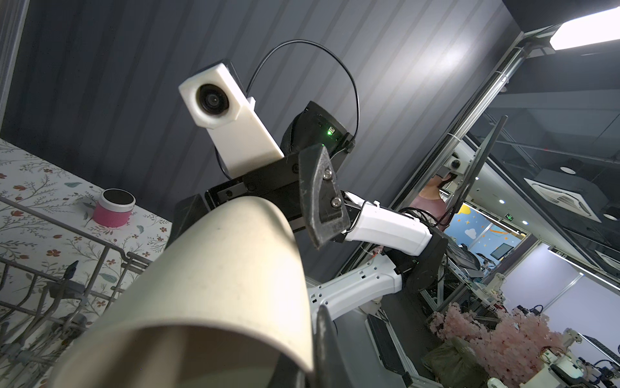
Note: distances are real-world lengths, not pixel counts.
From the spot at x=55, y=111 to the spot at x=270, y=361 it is 77.7 cm.
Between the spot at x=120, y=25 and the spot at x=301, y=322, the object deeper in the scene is the spot at x=120, y=25.
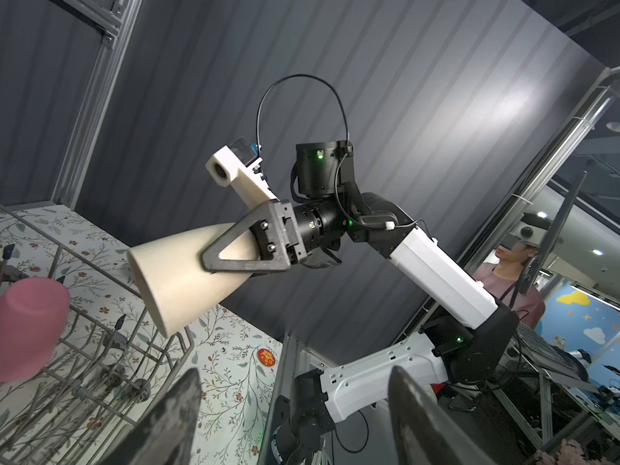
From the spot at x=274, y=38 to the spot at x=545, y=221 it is 74.2 cm.
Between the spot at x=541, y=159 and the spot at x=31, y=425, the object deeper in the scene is the spot at x=541, y=159.
